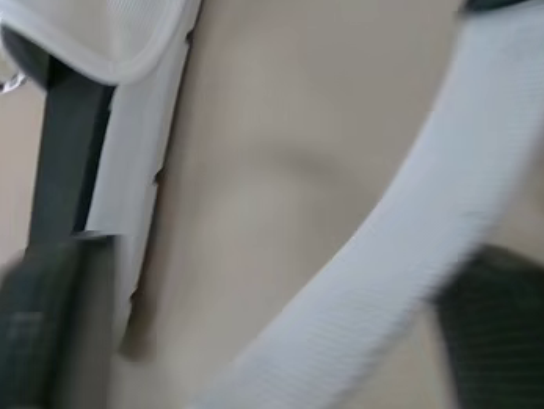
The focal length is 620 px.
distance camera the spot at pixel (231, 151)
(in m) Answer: 0.164 m.
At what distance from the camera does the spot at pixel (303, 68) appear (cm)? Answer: 14.4 cm.
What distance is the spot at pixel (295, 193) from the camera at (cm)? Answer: 14.1 cm.
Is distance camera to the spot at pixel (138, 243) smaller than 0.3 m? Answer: Yes.
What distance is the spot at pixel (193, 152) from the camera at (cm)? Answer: 17.9 cm.
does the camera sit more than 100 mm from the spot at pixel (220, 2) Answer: Yes.
